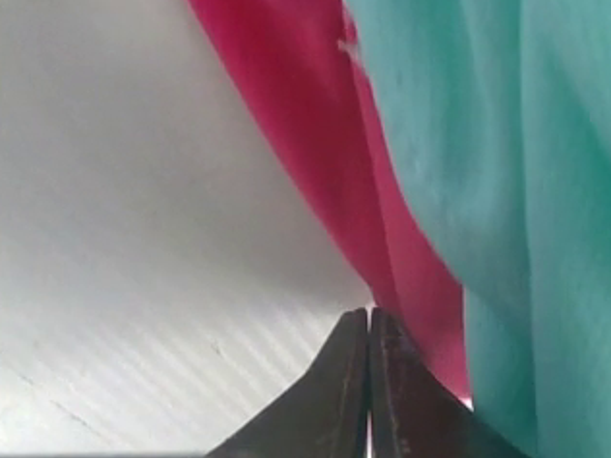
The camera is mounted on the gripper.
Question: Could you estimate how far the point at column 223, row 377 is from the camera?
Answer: 15.7 cm

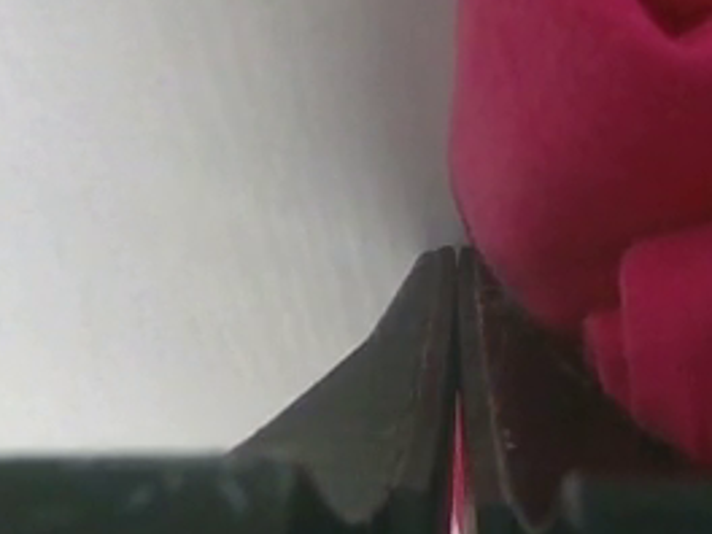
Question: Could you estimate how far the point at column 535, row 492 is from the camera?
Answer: 7.0 cm

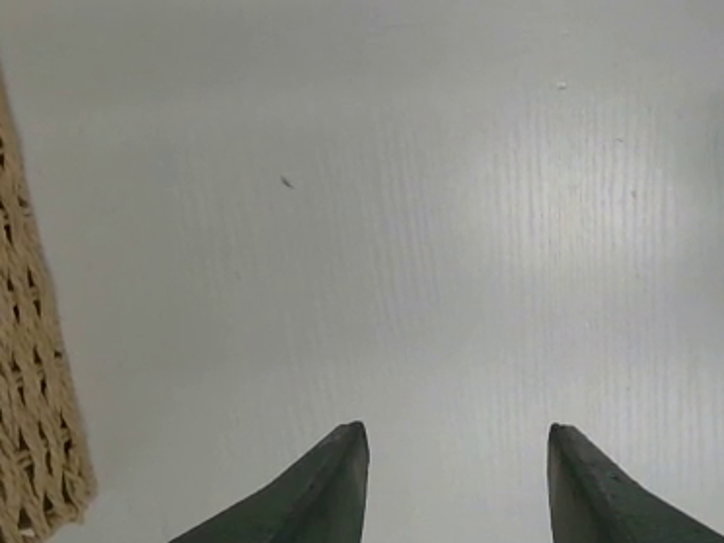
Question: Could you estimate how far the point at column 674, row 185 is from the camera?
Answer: 35.2 cm

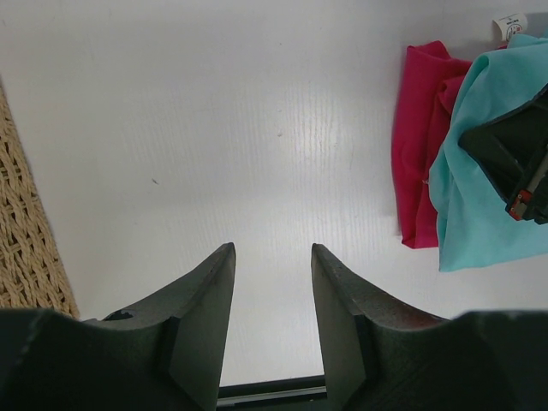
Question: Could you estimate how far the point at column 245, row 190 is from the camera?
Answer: 34.8 cm

